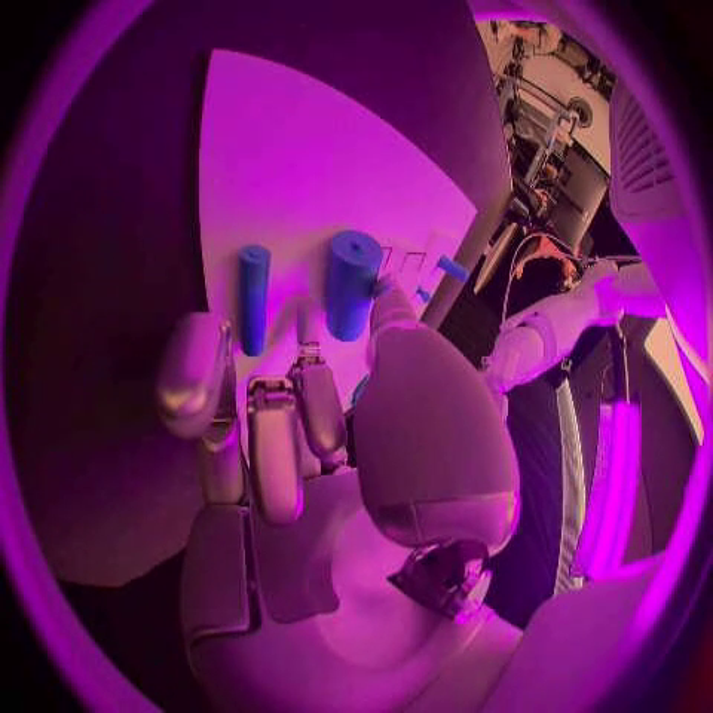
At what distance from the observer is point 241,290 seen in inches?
3.36

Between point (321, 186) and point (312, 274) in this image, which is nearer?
point (321, 186)

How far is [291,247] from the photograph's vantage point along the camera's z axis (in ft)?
0.341

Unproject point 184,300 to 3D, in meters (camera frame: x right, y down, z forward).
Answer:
(-0.081, -0.021, 0.076)

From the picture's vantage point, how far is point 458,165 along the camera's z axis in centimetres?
16.2

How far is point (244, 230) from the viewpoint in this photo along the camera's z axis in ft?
0.260

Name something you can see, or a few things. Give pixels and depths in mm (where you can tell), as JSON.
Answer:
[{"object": "thinner blue bar", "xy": [256, 296], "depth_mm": 87}, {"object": "thick blue cylinder", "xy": [351, 282]}]

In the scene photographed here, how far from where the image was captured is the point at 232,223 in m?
0.073

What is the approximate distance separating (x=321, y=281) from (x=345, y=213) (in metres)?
0.041

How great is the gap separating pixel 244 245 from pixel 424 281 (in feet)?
0.835

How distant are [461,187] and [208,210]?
26.4cm

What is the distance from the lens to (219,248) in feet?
0.246

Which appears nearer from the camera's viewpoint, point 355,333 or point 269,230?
point 269,230

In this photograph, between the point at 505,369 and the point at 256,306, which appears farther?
the point at 505,369

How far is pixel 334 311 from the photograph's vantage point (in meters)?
0.137

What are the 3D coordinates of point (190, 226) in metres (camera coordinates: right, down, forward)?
(-0.067, -0.043, 0.061)

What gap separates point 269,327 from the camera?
126 millimetres

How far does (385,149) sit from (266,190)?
0.079m
